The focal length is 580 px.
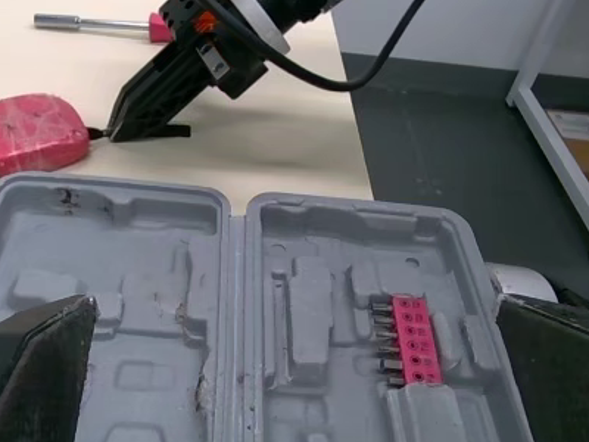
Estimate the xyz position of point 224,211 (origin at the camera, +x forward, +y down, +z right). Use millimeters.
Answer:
(291, -5, -35)

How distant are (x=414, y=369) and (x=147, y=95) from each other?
8.36 inches

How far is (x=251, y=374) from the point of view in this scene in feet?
0.75

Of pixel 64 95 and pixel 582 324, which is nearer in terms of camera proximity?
pixel 582 324

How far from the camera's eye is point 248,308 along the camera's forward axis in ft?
0.83

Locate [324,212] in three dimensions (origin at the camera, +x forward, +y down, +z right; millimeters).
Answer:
(305, -4, 15)

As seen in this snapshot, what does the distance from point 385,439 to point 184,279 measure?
114mm

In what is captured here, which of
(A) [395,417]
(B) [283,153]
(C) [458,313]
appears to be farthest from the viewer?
(B) [283,153]

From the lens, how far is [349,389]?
243 millimetres

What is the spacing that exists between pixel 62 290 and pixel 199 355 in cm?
6.7

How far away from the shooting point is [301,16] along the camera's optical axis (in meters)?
0.33

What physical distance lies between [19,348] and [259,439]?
0.514 feet

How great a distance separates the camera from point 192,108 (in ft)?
1.26

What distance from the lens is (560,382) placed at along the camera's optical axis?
84 mm

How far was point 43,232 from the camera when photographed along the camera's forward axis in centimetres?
27.8

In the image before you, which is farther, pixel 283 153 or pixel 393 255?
pixel 283 153

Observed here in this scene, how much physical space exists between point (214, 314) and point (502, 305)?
0.542ft

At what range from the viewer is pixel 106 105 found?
373mm

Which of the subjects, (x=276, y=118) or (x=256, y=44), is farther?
(x=276, y=118)

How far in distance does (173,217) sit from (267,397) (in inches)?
4.40

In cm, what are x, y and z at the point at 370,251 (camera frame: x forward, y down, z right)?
(30.2, 1.6, 3.8)

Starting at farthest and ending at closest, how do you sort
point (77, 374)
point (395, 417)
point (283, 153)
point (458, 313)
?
point (283, 153) > point (458, 313) > point (395, 417) > point (77, 374)

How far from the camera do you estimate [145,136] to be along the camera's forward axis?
0.35m
